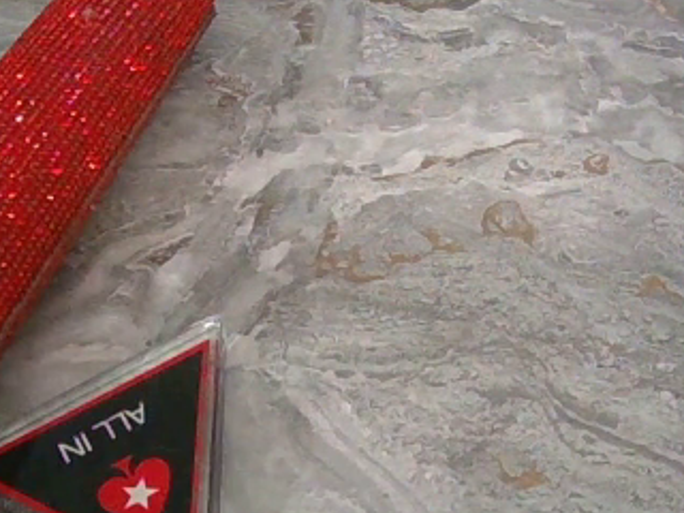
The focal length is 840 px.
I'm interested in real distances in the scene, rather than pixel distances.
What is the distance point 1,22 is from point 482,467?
242 millimetres

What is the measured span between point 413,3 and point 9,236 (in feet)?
0.561

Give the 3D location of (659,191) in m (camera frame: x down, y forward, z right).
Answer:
(-0.017, 0.224, 0.084)

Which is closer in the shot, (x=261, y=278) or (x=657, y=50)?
(x=261, y=278)

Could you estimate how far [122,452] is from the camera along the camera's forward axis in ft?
0.557

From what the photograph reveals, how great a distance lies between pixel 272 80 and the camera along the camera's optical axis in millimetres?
272

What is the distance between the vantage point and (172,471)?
0.550 feet

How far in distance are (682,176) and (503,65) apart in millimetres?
70

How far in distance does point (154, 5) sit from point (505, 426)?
15.6cm

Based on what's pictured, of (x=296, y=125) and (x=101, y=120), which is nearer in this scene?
(x=101, y=120)

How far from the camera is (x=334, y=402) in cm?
18.4

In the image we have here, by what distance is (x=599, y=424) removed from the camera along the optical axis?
176 mm

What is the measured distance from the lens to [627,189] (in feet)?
0.741

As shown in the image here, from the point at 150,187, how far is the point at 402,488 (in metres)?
0.118

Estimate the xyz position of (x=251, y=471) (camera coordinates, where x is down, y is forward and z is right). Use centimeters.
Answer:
(4.5, 17.4, -1.9)

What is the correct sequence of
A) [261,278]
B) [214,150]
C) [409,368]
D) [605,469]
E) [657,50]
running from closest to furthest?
[605,469] < [409,368] < [261,278] < [214,150] < [657,50]

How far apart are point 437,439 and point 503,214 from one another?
7.2cm

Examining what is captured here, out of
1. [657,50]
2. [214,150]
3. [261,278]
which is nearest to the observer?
[261,278]

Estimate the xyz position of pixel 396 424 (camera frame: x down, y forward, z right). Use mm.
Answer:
(36, 179, 12)

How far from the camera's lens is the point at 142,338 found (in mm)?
200

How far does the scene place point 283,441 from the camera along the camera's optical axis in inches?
7.02

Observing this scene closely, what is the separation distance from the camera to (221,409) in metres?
0.183

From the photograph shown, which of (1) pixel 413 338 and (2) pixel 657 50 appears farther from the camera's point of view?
(2) pixel 657 50
